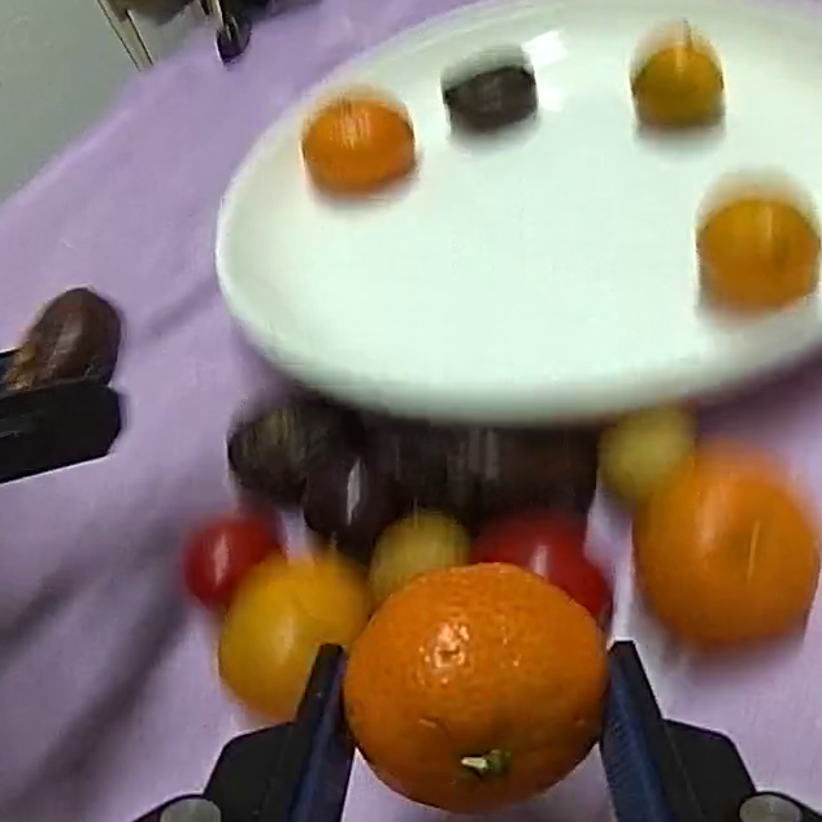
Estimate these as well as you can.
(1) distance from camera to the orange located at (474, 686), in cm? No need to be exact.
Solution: 10
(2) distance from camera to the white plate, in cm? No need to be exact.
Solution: 25
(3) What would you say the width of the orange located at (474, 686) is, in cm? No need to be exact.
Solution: 4
